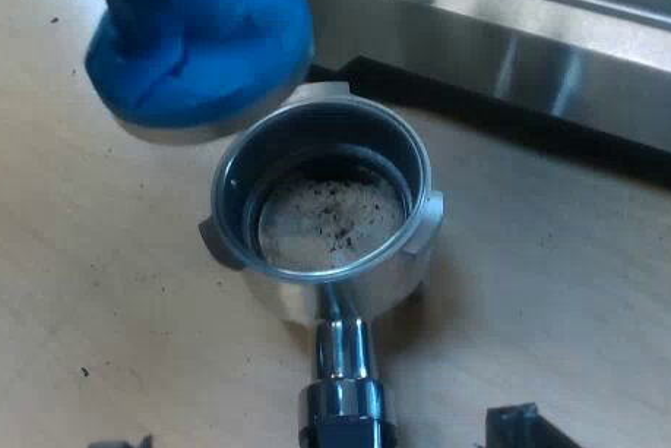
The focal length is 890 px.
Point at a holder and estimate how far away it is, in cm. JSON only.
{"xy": [326, 221], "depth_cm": 25.5}
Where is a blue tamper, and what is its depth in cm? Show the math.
Position in the image: (202, 46)
Edge pixels: (98, 27), (312, 27)
Span in the image = 312 - 98 = 214 px
True span ≈ 4.7 cm
Distance from the camera = focal length × true span / span in the image = 890 × 4.7 / 214 = 19.5 cm
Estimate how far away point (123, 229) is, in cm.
33.0
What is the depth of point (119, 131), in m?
0.361
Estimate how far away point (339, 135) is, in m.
0.256
